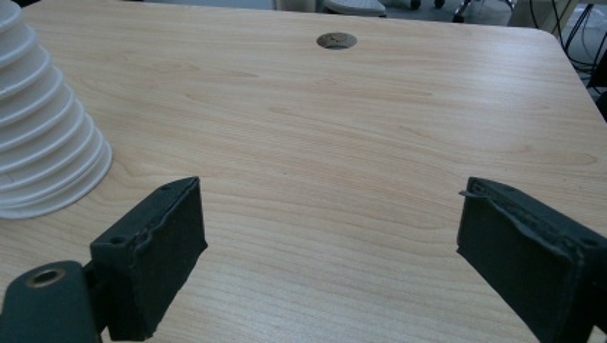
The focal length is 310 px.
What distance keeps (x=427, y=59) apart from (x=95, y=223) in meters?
0.34

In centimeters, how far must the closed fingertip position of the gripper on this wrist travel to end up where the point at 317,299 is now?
8.0

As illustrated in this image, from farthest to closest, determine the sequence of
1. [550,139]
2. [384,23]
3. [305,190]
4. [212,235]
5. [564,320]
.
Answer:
1. [384,23]
2. [550,139]
3. [305,190]
4. [212,235]
5. [564,320]

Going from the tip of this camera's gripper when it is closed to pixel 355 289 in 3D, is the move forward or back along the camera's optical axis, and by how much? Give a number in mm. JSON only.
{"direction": "forward", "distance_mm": 55}

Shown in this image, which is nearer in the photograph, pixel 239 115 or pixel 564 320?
pixel 564 320

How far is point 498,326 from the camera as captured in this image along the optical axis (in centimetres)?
15.1

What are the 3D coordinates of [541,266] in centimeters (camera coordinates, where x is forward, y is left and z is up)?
(6.6, -5.1, -2.1)

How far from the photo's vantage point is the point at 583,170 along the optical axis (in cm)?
21.9

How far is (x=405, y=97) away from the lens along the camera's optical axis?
0.29 metres

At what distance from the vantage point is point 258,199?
21.3 cm

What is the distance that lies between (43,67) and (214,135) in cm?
11.7

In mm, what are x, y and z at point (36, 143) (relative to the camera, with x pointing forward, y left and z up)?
(187, 161, 17)

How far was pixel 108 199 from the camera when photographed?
0.22 metres

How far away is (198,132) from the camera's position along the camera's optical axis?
0.876ft

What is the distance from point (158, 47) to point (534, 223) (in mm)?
433

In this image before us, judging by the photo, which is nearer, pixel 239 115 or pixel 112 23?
pixel 239 115

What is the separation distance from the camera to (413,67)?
32.9 centimetres

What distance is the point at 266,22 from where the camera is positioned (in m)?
0.43

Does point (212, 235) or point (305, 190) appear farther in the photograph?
point (305, 190)

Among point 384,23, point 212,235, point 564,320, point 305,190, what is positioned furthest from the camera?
point 384,23

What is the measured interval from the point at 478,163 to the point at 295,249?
14.9 centimetres

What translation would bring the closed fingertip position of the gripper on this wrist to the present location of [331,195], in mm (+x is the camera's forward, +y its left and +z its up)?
(101, -11, -10)

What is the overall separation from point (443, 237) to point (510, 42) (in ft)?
0.99

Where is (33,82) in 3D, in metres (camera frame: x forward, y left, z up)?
(0.177, 0.154, 0.051)

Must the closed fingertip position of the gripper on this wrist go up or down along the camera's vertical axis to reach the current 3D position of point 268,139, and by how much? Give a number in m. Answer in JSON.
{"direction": "up", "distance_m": 0.033}

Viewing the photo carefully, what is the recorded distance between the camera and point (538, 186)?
211 mm

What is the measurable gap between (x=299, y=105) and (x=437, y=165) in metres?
0.13
